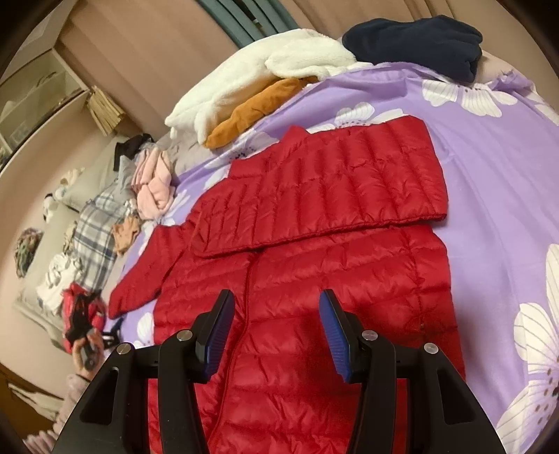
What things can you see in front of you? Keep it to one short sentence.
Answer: I can see a red garment, a purple floral bed cover, folded clothes or blankets, pillows and black gripper fingers.
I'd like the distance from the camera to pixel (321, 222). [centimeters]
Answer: 21.5 cm
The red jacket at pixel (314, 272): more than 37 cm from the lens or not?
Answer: No
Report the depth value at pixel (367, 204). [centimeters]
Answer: 19.2 cm
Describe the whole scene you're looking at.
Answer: A red garment is spread out on a bed with a purple cover patterned with white flowers, its upper part folded over. Behind it are soft items in white, orange and dark blue, with more fabric and cushions piled off to the left. Black gripper fingers reach in from the bottom of the view.
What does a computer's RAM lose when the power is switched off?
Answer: The data stored in it
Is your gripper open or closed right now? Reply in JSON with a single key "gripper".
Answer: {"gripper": "open"}
